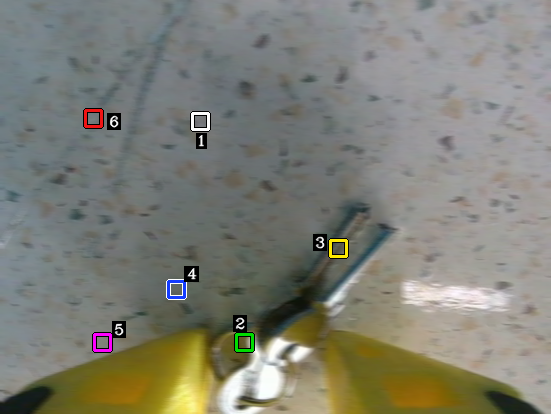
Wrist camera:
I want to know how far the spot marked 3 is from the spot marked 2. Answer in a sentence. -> Between the spot marked 3 and the spot marked 2, the distance is 32 mm.
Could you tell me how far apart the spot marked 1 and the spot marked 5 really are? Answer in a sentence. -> The spot marked 1 and the spot marked 5 are 59 mm apart.
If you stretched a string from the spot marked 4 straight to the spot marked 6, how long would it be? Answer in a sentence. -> distance from the spot marked 4 to the spot marked 6 is roughly 41 mm
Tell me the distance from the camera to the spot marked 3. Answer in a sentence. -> Measured from the camera, the spot marked 3 is 85 mm away.
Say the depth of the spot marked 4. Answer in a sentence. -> The camera sees the spot marked 4 at a depth of 88 mm.
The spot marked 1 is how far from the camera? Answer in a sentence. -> The depth of the spot marked 1 is 77 mm.
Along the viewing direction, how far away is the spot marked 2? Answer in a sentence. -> The camera is separated from the spot marked 2 by 92 mm.
